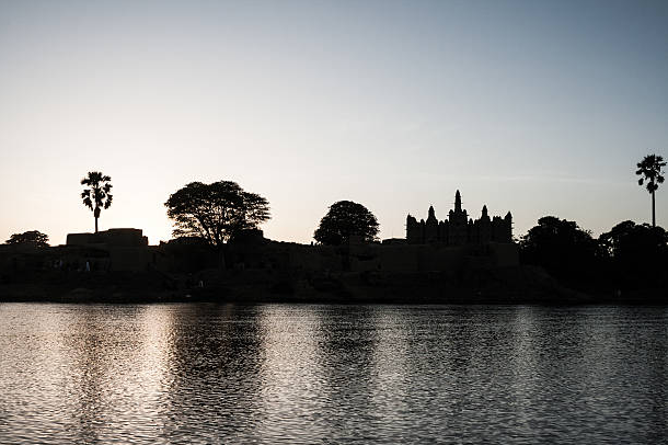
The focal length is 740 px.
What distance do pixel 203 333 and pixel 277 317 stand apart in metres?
18.9

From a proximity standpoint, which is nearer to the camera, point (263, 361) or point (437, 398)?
point (437, 398)

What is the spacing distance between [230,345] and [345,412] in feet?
64.6

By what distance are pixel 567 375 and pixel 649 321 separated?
38.4 metres

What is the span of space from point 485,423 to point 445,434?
1.80m

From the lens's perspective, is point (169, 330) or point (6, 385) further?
point (169, 330)

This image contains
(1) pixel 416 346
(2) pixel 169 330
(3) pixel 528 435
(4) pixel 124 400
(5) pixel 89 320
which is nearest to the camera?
(3) pixel 528 435

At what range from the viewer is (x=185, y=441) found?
16577 millimetres

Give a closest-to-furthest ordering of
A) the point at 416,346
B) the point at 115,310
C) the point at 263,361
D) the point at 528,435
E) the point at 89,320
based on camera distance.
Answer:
the point at 528,435
the point at 263,361
the point at 416,346
the point at 89,320
the point at 115,310

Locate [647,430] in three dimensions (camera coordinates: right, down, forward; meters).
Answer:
(7.67, 5.08, 18.00)

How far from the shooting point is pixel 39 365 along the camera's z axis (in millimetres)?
30312

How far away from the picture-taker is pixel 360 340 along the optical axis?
140 feet

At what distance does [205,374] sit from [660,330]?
36994 millimetres

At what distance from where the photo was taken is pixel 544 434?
17421 mm

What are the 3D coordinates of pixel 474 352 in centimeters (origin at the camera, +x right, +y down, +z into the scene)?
(695, 642, 3637)

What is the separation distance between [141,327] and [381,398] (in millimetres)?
33055

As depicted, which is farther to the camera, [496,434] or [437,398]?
[437,398]

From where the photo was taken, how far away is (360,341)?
4191 cm

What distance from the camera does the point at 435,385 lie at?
25234mm

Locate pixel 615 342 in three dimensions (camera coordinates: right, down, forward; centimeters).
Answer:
(1631, 694, 4259)

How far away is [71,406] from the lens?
20999 millimetres

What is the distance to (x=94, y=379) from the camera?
26.2 m

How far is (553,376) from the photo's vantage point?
27593mm
